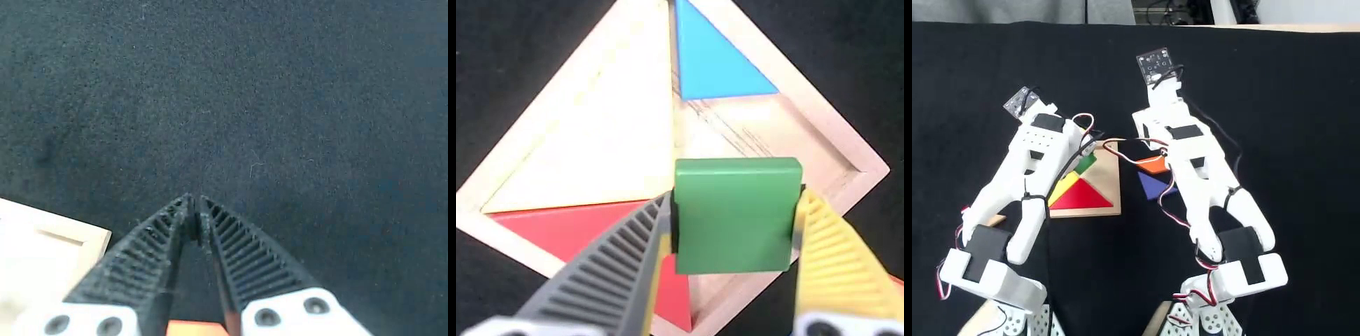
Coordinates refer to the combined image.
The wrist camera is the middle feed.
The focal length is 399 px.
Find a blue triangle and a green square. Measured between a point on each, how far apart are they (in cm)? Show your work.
Blue triangle: pixel (706, 55), depth ≈ 14.2 cm
Green square: pixel (736, 201), depth ≈ 12.4 cm
Gap across the image ≈ 5.0 cm
Depth gap = 14.2 − 12.4 = 1.8 cm
Straight-line distance = √(gap across the image² + depth gap²) = √(5.0² + 1.8²) = 5.3 cm
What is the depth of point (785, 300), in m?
0.190
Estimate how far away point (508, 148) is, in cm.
14.2
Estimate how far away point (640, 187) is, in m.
0.153
